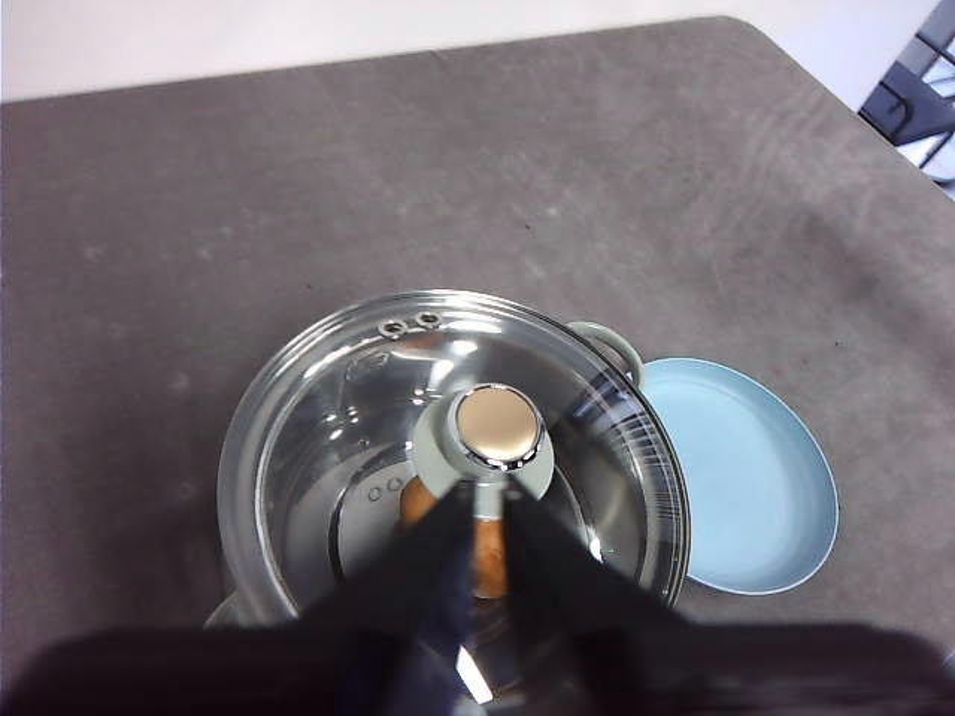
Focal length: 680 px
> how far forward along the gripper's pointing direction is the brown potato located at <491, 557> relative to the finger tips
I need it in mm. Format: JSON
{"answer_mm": 161}
